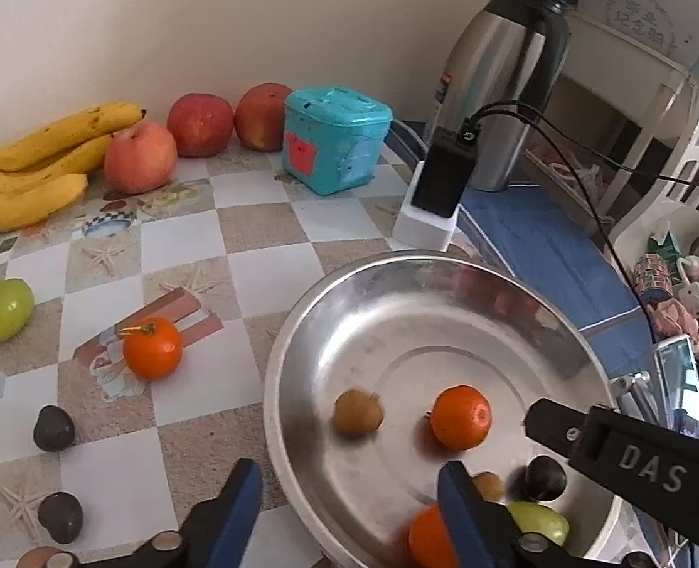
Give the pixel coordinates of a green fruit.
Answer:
[4,309]

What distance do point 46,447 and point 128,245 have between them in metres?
0.17

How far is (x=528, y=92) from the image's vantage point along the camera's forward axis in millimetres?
310

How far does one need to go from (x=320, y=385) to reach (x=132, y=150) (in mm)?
264

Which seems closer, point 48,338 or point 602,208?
point 48,338

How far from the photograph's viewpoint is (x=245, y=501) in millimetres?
87

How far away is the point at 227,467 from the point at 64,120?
14.93 inches

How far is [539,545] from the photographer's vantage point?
61 millimetres

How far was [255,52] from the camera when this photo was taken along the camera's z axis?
0.40 metres

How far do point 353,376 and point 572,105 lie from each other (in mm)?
707

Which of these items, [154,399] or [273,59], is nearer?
[154,399]

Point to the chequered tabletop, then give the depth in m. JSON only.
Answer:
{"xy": [240, 237], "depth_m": 0.298}

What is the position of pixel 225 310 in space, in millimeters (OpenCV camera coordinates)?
(-82, 16, 247)

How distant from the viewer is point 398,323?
0.863ft

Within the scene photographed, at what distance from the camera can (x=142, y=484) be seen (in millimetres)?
161

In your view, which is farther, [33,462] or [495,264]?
[495,264]

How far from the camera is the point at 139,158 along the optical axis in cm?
29.5

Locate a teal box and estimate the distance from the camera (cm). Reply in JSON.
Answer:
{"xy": [337, 140], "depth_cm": 31.6}

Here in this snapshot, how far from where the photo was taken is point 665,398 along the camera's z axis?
199 mm

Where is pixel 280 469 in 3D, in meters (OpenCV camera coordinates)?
(-0.031, 0.081, 0.153)
